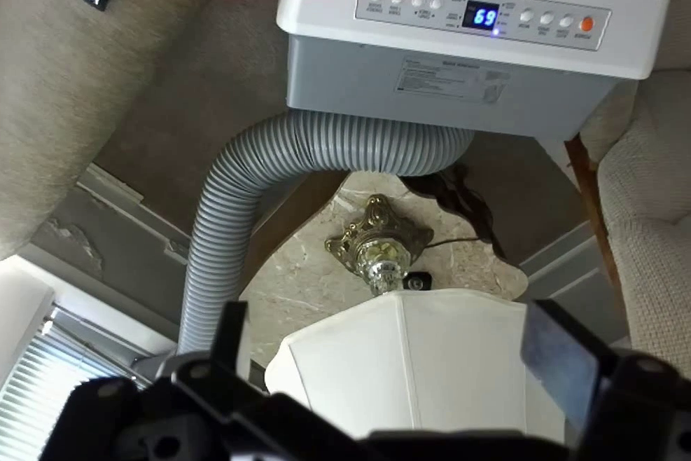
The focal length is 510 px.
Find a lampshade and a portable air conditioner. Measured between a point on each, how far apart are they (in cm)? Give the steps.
Lampshade: at (450, 368), depth ≈ 67.1 cm
Portable air conditioner: at (456, 43), depth ≈ 64.3 cm
Offset across the image ≈ 41.2 cm
Depth offset = 67.1 - 64.3 = 2.8 cm
Distance = √(offset across the image² + depth offset²) = √(41.2² + 2.8²) = 41.3 cm
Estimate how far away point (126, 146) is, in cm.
161.6
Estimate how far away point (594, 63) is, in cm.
65.6
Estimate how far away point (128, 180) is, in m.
1.70
